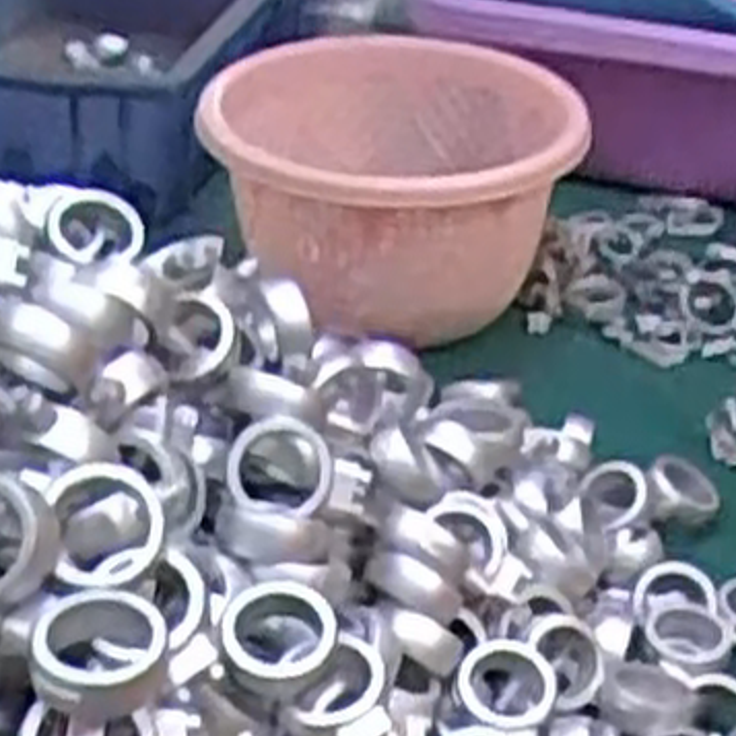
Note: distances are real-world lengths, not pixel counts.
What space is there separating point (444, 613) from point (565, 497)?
0.085 meters

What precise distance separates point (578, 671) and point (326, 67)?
306 mm

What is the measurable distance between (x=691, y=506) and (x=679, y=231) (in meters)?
0.208

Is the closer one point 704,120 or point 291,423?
point 291,423

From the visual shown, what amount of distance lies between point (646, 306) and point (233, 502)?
1.015ft

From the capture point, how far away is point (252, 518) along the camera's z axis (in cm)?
37.6

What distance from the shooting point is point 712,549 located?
0.518m

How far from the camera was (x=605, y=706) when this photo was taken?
1.384ft

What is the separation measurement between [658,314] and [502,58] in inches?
5.00

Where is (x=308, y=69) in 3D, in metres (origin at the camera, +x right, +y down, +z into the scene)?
(-0.024, -0.122, 0.647)

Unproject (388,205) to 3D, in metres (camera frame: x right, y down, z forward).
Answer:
(0.007, -0.057, 0.559)

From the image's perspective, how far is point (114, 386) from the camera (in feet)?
1.196

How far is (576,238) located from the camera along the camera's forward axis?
671 mm

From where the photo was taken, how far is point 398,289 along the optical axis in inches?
24.48

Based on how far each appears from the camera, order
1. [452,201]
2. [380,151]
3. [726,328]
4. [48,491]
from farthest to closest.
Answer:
[380,151] > [726,328] > [452,201] > [48,491]

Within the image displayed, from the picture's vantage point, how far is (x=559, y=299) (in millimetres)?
639

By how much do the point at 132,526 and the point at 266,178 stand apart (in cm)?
25.5

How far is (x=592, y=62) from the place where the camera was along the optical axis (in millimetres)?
673

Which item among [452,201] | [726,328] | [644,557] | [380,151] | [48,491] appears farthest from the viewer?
[380,151]

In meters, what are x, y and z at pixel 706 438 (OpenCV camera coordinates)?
(0.125, 0.026, 0.577)

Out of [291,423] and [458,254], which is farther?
[458,254]

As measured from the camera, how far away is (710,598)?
477mm
